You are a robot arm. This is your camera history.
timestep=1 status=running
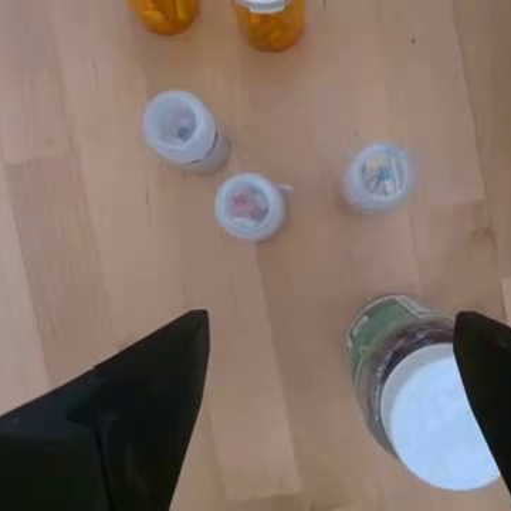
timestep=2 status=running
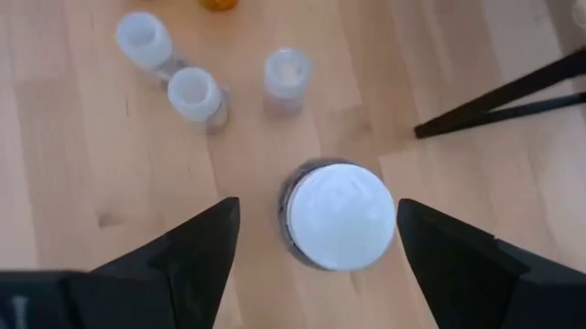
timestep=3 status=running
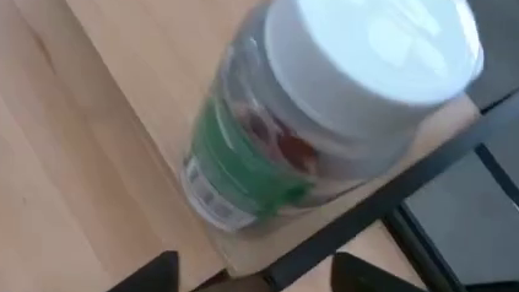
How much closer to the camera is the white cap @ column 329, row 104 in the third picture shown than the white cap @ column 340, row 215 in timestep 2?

4 cm

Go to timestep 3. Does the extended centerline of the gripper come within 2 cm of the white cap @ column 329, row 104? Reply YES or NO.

NO

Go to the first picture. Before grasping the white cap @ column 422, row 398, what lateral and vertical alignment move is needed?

Right: 4 cm, down: 5 cm

